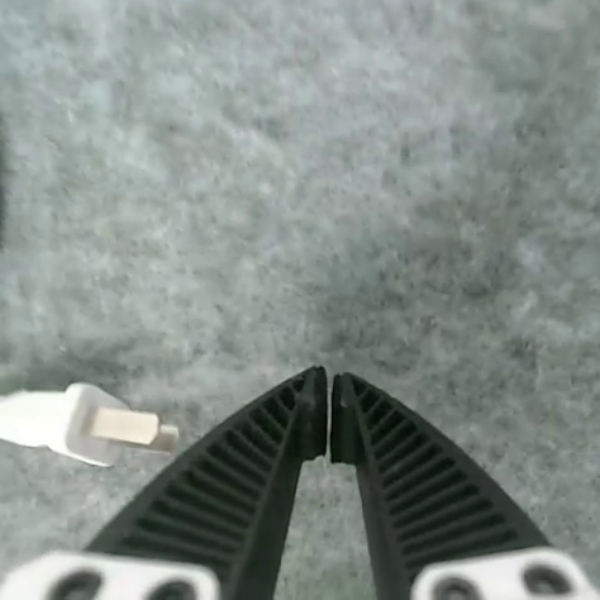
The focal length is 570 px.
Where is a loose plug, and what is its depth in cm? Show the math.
Location: (77, 424)
Endpoints: (58, 453), (75, 383)
Apparent size = √((75 - 58)² + (453 - 383)²) = 72 px
Actual size ≈ 1.5 cm
Depth = focal length × actual size / apparent size = 570 × 1.5 / 72 = 11.9 cm
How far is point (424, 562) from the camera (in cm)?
8.0
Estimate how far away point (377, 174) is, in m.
0.136
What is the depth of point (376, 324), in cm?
13.8
